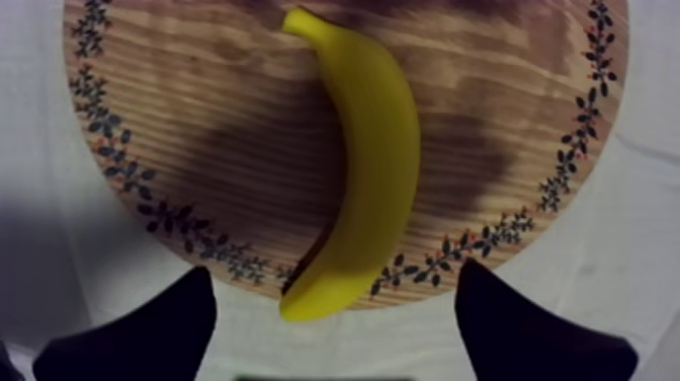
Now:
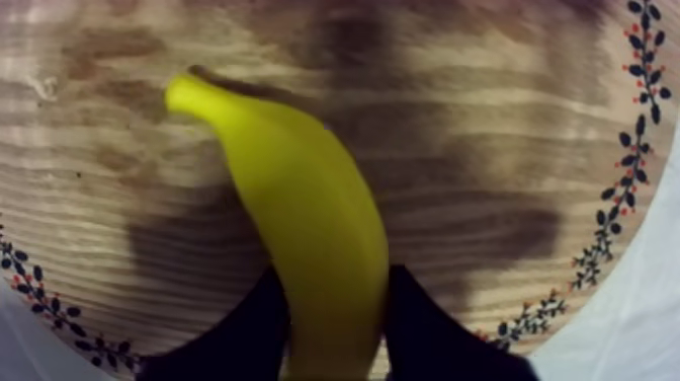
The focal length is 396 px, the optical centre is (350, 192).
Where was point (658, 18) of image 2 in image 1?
[610, 25]
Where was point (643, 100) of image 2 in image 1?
[594, 78]
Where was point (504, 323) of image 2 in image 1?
[487, 227]
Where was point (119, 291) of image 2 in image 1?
[198, 157]
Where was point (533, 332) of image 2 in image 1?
[508, 242]
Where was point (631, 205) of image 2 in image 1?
[584, 152]
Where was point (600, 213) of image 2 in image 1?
[560, 152]
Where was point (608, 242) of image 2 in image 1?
[566, 177]
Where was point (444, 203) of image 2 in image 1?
[453, 121]
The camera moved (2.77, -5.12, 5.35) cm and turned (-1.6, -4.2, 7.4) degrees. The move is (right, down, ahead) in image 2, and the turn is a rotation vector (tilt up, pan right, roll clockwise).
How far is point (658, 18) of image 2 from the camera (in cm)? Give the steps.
In image 1: (610, 25)
Lens distortion: too large to triangulate
Depth ~ 10.4 cm
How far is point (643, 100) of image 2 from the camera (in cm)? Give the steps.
In image 1: (594, 78)
Lens distortion: too large to triangulate
Depth ~ 11.7 cm
